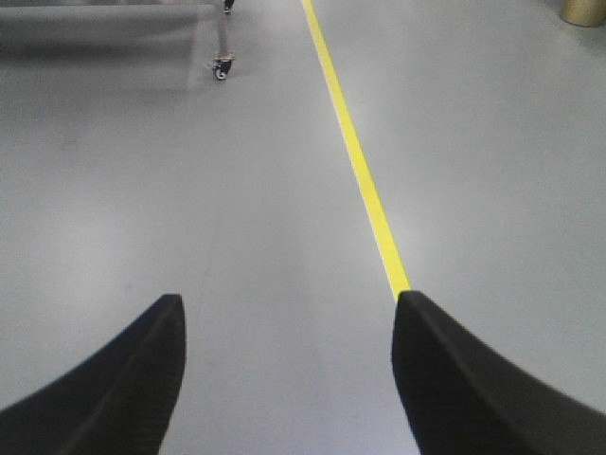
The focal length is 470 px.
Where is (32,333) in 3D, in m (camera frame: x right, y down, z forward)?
(-0.628, 0.306, 1.140)

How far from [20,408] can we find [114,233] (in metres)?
1.367

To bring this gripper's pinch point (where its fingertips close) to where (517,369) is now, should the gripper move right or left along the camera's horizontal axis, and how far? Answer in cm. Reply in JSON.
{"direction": "right", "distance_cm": 4.0}

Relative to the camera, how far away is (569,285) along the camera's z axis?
1.196 m

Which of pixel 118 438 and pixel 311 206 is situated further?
pixel 311 206

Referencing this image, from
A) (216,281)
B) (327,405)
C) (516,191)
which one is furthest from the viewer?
(516,191)

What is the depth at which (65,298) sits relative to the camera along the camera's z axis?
121.2cm

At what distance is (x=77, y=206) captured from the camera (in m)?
1.440

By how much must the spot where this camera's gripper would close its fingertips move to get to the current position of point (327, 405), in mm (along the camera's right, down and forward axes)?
(76, 399, 895)

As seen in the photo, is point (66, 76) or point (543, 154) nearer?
point (543, 154)

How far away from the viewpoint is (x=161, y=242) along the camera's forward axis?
134.7cm

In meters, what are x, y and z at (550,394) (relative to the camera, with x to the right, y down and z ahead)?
(0.047, 0.034, 0.086)

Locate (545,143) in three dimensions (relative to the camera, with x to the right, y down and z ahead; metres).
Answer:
(0.597, -0.149, 1.106)

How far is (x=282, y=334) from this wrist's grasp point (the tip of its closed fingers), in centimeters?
105.3

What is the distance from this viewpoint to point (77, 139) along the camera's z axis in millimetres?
1678

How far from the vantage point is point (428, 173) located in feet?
5.182

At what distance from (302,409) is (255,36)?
1.834 meters

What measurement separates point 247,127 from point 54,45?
3.442 ft

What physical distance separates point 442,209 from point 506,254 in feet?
0.785

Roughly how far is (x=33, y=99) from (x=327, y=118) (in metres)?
1.145

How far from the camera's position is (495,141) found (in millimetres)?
1432

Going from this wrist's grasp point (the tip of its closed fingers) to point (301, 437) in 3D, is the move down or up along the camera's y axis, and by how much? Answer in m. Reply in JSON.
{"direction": "down", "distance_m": 0.454}

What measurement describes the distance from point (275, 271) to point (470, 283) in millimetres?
508

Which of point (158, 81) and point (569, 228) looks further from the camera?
point (158, 81)

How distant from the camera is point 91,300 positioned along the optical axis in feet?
3.950

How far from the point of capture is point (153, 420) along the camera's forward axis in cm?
10.8

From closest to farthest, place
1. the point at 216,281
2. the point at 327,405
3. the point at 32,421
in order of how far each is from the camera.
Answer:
the point at 32,421
the point at 327,405
the point at 216,281
